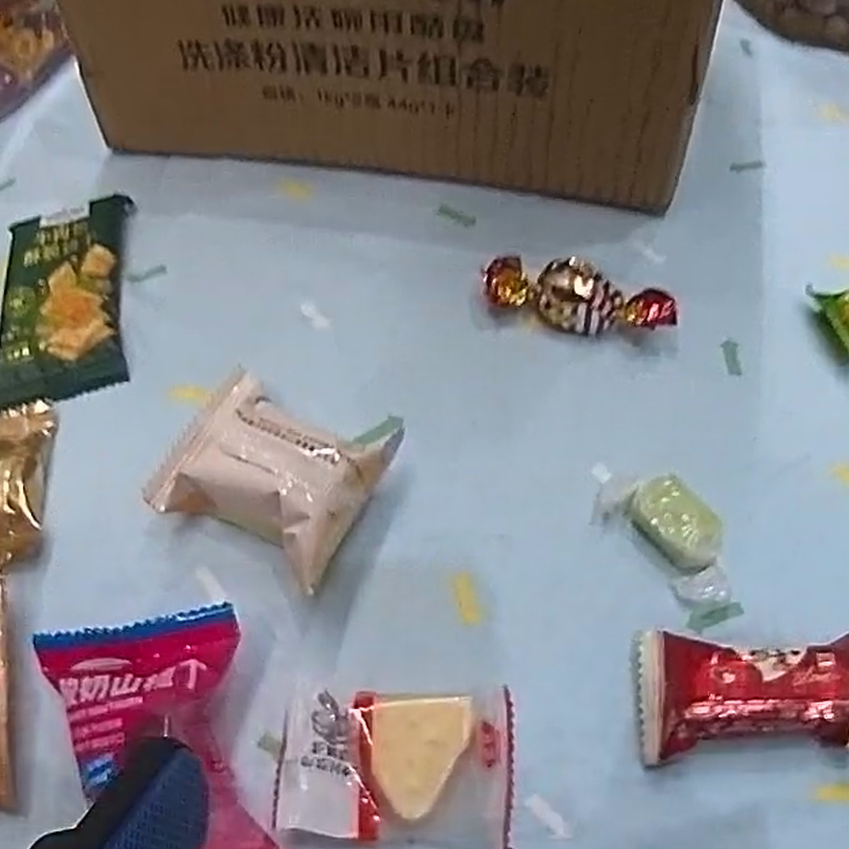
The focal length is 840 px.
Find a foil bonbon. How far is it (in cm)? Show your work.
Pixel: (579, 295)
Endpoints: (483, 269), (671, 326)
Size in pixels = √((671 − 483)² + (326 − 269)²) = 196 px
Physical size ≈ 6.2 cm
Depth = focal length × physical size / size in pixels = 840 × 6.2 / 196 = 26.6 cm
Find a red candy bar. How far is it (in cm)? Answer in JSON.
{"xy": [753, 696], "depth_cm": 19.6}
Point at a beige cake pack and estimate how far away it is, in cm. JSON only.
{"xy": [277, 478], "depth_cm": 20.4}
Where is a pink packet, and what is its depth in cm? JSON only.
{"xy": [160, 717], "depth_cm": 17.3}
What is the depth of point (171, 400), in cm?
24.6
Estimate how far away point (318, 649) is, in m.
0.21
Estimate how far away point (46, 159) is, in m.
0.30
